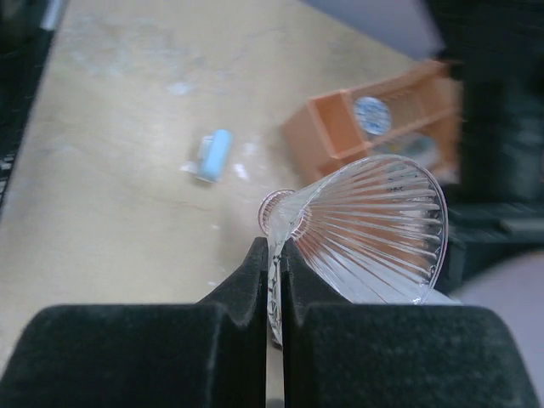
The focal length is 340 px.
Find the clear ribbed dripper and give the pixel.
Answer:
(374,225)

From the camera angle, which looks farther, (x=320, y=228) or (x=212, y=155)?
(x=212, y=155)

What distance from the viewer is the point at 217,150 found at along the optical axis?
16.10 inches

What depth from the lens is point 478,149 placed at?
0.23 metres

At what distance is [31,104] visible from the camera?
37.0 centimetres

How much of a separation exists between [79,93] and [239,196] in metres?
0.23

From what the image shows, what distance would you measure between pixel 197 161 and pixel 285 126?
0.14 m

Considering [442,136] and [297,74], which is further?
[442,136]

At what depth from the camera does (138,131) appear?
0.42m

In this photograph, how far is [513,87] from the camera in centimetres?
19.4

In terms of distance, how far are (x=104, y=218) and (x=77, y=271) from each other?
0.07 meters

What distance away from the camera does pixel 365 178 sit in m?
0.17

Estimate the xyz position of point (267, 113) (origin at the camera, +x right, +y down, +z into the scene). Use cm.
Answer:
(-1.6, -14.3, 50.2)

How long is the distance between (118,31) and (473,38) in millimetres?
424

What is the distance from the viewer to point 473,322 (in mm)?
33

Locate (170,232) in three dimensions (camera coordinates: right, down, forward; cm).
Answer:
(-13.2, 3.0, 41.2)

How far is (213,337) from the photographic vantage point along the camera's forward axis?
34 millimetres

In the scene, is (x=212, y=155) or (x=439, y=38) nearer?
(x=439, y=38)
